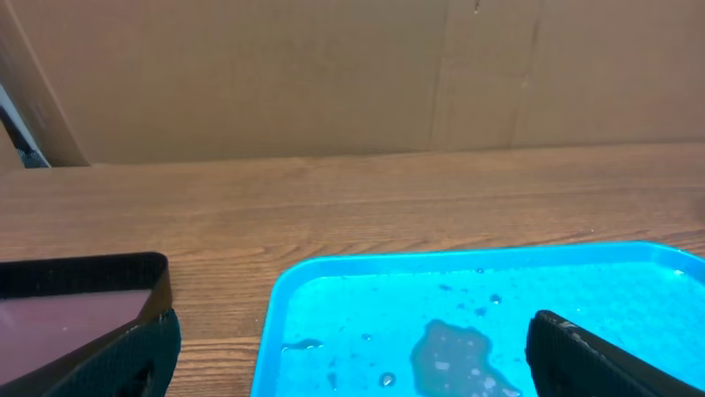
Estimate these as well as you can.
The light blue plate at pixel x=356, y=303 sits 23.1 cm from the gripper's fingertips.
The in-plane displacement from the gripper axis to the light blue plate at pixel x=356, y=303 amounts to 0.3 cm right and 15.1 cm down.
